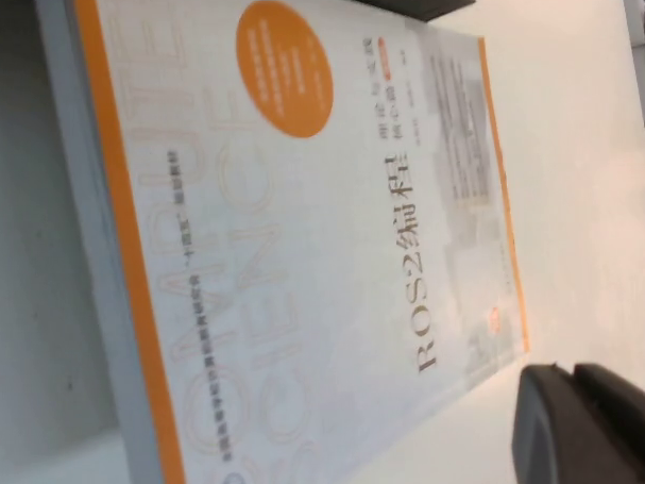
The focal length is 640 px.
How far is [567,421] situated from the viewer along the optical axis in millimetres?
89

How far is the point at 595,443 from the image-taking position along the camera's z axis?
83mm

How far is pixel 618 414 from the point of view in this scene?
9.1 centimetres

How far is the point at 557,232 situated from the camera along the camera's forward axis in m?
0.632

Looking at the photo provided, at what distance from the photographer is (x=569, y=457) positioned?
80 millimetres

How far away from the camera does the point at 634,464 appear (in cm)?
7.9

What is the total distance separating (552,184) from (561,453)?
60.4 centimetres

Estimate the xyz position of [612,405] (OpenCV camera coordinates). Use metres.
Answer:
(0.042, 0.024, 0.094)

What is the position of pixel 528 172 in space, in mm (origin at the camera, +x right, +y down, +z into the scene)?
(194, -65, 609)

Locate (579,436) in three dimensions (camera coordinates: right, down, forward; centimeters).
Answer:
(3.4, 2.6, 8.5)

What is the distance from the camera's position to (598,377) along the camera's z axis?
4.10 inches

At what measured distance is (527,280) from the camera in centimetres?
55.8

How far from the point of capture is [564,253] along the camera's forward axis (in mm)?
635
